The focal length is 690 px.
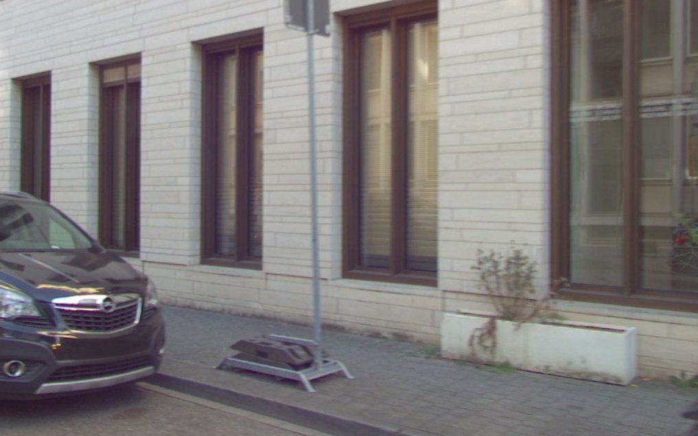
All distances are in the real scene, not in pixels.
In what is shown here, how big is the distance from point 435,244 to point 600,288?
173cm

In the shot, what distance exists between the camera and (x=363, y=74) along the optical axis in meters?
8.19

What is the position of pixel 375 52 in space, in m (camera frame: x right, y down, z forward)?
(0.30, -1.88, 8.07)

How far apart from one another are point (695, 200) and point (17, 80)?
1709 centimetres

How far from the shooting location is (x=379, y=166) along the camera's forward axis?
8122 mm

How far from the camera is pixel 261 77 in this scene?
29.6ft

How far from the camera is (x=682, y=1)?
839cm

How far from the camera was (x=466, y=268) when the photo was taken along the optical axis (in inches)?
277

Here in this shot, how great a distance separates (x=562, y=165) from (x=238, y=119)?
4242mm

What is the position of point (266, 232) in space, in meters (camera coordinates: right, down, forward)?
(-1.10, 0.18, 9.06)

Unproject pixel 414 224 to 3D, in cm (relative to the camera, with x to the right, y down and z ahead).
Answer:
(72, 7, 784)

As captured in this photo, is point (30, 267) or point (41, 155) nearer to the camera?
point (30, 267)

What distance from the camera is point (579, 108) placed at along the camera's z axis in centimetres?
694

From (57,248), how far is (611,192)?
6.13m

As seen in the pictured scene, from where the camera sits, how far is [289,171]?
8.23 meters

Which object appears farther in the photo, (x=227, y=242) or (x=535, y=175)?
(x=227, y=242)

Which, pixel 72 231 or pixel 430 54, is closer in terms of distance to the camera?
pixel 72 231

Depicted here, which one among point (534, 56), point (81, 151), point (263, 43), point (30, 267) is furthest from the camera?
point (81, 151)

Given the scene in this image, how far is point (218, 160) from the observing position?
374 inches

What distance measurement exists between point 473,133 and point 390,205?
56.5 inches

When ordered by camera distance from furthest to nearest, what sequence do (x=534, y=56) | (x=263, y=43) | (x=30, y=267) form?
(x=263, y=43) → (x=534, y=56) → (x=30, y=267)

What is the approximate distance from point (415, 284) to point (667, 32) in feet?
16.5

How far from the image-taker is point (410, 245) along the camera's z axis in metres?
7.87
